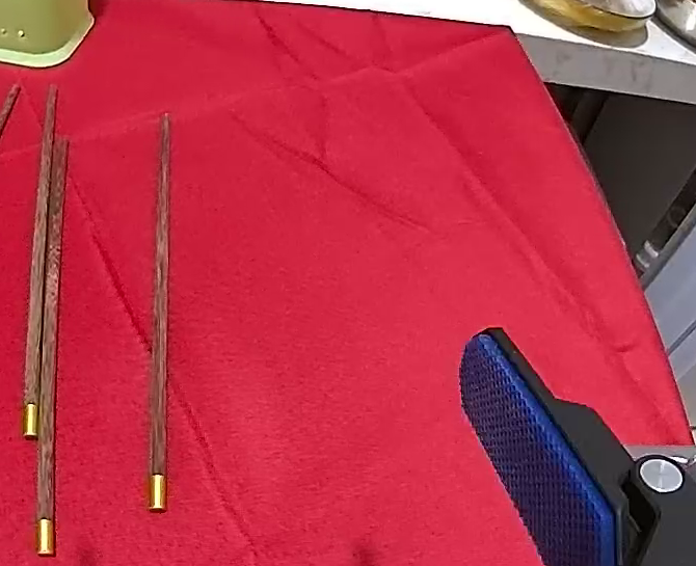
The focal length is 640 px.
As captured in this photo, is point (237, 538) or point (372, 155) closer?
point (237, 538)

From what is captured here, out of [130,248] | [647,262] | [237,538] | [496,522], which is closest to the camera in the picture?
[237,538]

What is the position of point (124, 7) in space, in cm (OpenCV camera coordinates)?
(-17.5, -21.8, 45.5)

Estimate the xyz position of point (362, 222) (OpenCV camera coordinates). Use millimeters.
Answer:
(8, -35, 373)

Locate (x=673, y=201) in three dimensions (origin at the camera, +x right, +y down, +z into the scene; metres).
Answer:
(0.515, -0.099, 0.908)

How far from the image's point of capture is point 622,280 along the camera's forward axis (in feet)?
1.274

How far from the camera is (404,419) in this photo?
1.003 ft

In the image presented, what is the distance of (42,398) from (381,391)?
0.159m

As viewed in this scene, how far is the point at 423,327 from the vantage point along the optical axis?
34.0cm

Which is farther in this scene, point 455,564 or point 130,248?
point 130,248

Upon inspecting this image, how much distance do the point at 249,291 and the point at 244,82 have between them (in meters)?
0.175

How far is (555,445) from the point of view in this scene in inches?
3.49

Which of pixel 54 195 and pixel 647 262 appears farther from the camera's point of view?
pixel 647 262

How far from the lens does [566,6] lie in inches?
22.55

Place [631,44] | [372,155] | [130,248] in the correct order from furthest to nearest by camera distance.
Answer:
[631,44] > [372,155] > [130,248]

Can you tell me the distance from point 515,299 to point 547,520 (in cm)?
28.5

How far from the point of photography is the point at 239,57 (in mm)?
442

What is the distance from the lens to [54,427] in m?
0.259

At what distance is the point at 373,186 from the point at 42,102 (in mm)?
224

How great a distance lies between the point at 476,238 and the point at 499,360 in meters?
0.284

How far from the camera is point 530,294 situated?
0.368 m

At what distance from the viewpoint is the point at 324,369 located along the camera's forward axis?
31.2 cm

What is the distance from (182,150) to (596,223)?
27.8 cm
